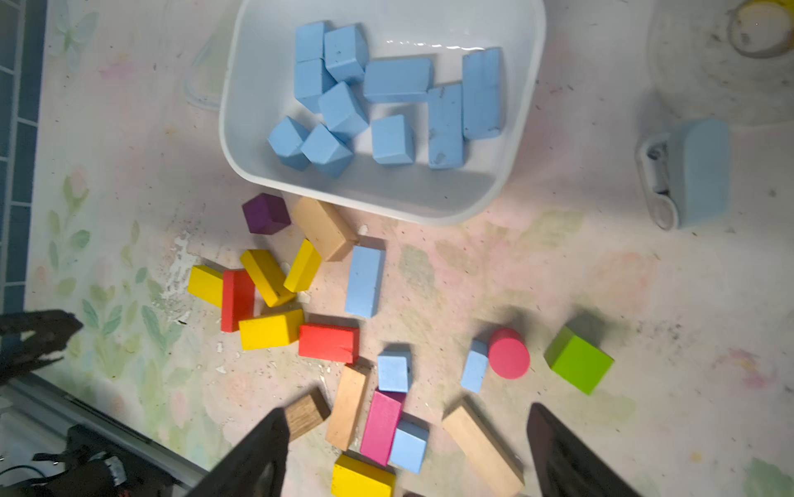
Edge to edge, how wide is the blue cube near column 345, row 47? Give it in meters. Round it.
Just about 0.04 meters.
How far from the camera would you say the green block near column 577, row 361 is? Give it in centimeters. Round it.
20 centimeters.
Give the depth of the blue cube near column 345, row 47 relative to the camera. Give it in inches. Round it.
Depth: 10 inches.
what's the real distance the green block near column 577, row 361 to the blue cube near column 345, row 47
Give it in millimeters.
They're about 302 millimeters apart.
